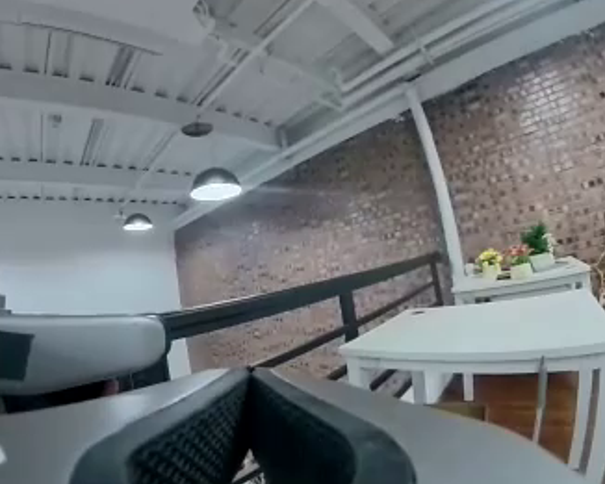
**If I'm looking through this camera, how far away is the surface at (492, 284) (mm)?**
around 1564 mm

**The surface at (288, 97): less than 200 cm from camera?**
no

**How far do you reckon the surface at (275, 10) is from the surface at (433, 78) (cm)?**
around 157.1 cm

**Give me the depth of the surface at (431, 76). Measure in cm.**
around 238.9 cm

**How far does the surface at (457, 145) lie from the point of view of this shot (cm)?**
around 233.4 cm

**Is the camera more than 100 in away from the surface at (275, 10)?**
no

